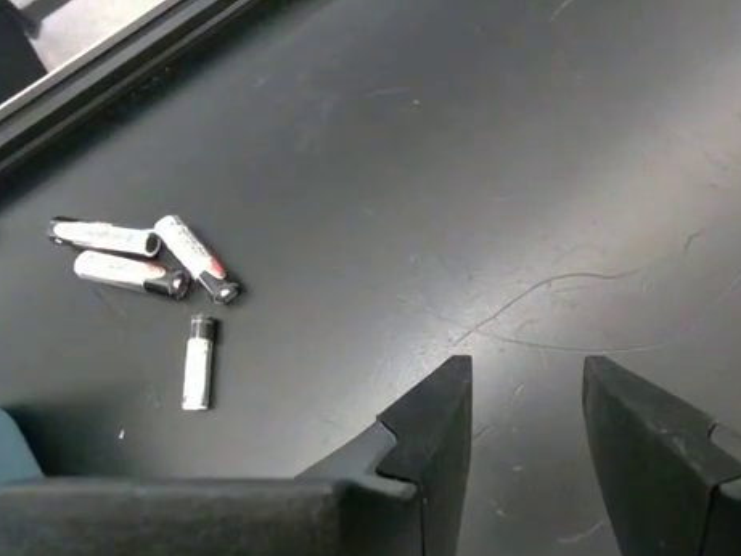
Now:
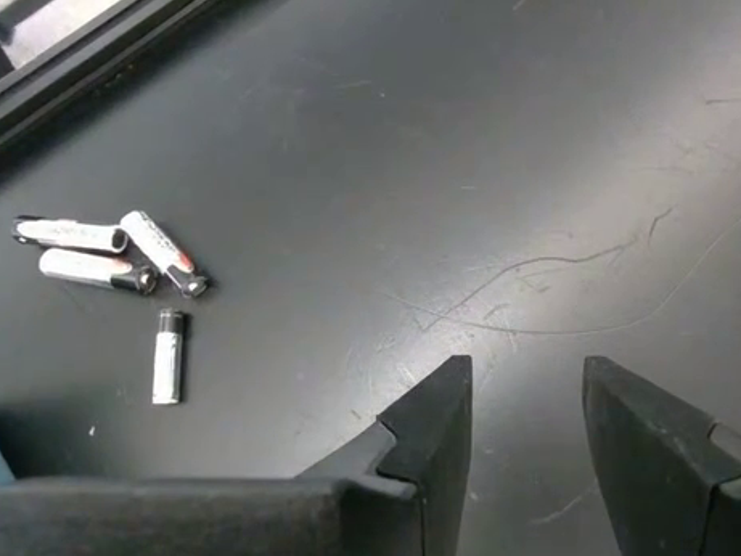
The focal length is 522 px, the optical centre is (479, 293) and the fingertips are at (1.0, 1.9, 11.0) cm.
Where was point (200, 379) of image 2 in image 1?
[230, 385]
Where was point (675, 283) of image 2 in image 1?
[709, 304]
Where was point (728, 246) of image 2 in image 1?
out of view
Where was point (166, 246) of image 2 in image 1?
[198, 252]
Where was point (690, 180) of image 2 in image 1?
[726, 199]
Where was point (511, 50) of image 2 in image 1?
[545, 58]
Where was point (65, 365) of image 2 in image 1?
[95, 368]
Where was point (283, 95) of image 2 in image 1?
[316, 100]
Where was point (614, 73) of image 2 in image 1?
[649, 85]
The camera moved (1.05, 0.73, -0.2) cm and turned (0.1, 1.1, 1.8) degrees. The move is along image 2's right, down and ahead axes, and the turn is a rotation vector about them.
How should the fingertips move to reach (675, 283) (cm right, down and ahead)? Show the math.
Same point in image 1: (709, 304)
Lens distortion: small
Corrected for the turn = (709, 304) rotated by (-0.1, -1.1, -1.8) degrees = (697, 298)
Parallax in x = 697 − 675 = 22 px
Pixels from centre = 697 − 479 = 218 px
Depth = (focal length × move right − pixels from centre × move ahead) ÷ parallax = (522 × 1.05 − 218 × (-0.2)) ÷ 22 = (548.1 − (-43.6)) ÷ 22 = 591.7 ÷ 22 = 26.9 cm
Right of the camera = (x − centre x) × depth ÷ focal length = (675 − 479) × 26.9 ÷ 522 = 10.1 cm
Down from the camera = (y − centre y) × depth ÷ focal length = (283 − 293) × 26.9 ÷ 522 = -0.5 cm
From the fingertips = (right, down, depth) − fingertips = (10.1, -0.5, 26.9) − (1.0, 1.9, 11.0) = (9.1, -2.4, 15.9) cm
Would closing now pinch that exact spot? no
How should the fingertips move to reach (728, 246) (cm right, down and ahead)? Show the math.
Same point in image 1: out of view, so can't triangulate
Depth ≈ 26.9 cm
Right of the camera = (x − centre x) × depth ÷ focal length = (728 − 479) × 26.9 ÷ 522 = 12.8 cm
Down from the camera = (y − centre y) × depth ÷ focal length = (246 − 293) × 26.9 ÷ 522 = -2.4 cm
From the fingertips = (right, down, depth) − fingertips = (12.8, -2.4, 26.9) − (1.0, 1.9, 11.0) = (11.8, -4.3, 15.9) cm
Would closing now pinch that exact spot? no
